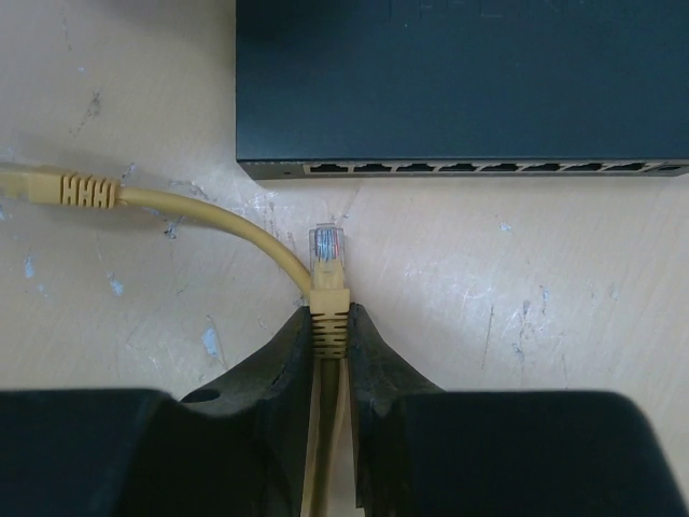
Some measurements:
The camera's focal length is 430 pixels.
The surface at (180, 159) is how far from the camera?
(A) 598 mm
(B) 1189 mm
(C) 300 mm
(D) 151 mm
(D)

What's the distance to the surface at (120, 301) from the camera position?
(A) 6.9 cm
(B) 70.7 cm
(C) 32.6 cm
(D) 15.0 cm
(D)

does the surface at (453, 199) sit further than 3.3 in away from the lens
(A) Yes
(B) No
(A)

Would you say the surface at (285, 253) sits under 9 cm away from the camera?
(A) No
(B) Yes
(A)

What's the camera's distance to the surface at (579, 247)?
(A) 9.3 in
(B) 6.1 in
(B)

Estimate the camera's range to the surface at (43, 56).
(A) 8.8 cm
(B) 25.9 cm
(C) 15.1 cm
(C)

